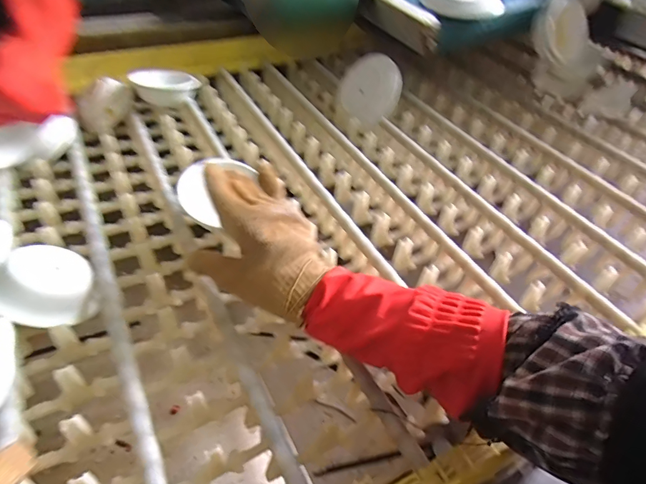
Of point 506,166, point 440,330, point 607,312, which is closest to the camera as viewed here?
point 440,330

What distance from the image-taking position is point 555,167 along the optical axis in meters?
0.73

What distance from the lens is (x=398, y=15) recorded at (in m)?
0.76

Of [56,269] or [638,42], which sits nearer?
[56,269]

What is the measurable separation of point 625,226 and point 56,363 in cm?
77.9

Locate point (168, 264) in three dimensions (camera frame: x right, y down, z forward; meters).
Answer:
(-0.207, 0.030, 0.560)

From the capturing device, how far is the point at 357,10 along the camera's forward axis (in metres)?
0.94

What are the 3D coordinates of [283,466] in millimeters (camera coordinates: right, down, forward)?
(-34, 191, 356)

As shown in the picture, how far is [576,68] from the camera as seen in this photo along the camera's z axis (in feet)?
2.86

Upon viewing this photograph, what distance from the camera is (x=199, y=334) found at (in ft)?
1.62

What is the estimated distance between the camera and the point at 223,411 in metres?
0.43

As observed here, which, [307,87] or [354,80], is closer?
[354,80]

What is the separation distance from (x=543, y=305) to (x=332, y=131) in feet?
1.45

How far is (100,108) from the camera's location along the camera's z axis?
2.408 feet

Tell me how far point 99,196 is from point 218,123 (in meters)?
0.27

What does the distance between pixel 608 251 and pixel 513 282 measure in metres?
0.13

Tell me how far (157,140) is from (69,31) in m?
0.21

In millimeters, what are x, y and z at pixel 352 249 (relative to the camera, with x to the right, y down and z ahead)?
(42, 11, 597)

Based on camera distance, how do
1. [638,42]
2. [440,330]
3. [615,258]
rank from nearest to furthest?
[440,330] < [615,258] < [638,42]

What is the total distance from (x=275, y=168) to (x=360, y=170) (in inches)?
5.97

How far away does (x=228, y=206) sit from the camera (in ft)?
1.38

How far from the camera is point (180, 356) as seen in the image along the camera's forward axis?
43.0 cm
